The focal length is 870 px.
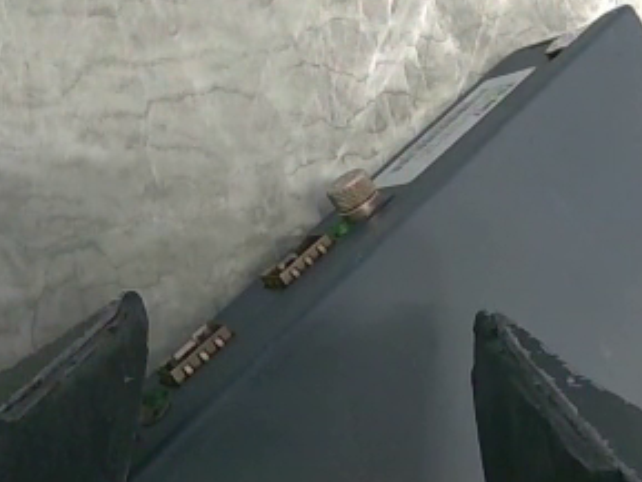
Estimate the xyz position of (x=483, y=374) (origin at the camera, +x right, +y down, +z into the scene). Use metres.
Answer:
(0.027, 0.022, 0.145)

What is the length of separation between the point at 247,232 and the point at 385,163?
4.2cm

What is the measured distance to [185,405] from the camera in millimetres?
152

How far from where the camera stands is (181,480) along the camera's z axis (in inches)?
5.62

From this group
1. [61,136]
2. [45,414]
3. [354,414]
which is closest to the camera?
[45,414]

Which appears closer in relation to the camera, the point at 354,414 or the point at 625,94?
the point at 354,414

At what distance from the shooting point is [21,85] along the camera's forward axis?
0.575 feet

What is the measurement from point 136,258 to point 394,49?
8.6cm

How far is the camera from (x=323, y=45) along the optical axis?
0.211 m

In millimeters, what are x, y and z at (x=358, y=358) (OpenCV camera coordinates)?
(7, 21, 159)

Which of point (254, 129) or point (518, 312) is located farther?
point (254, 129)

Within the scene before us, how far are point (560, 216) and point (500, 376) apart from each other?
68 mm

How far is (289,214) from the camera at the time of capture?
0.205 m

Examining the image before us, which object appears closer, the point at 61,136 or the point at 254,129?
the point at 61,136

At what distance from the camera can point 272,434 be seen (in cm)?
15.1

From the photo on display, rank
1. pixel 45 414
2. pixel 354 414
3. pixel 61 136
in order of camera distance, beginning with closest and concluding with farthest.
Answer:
pixel 45 414, pixel 354 414, pixel 61 136

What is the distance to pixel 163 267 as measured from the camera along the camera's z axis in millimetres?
189

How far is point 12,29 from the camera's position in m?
0.175

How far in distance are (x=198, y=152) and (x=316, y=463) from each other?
7.6cm

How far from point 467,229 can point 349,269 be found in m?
0.028

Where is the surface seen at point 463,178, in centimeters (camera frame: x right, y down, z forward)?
(2.8, -1.2, 17.3)

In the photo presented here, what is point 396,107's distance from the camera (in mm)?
221

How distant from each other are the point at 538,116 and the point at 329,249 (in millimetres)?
54
